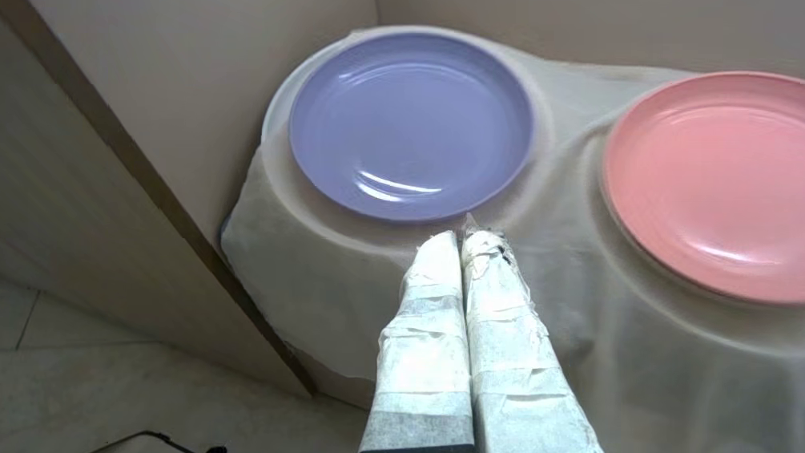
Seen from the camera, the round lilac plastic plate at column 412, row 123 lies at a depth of 44.0cm.
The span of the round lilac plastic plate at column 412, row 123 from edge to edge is 20.2cm.
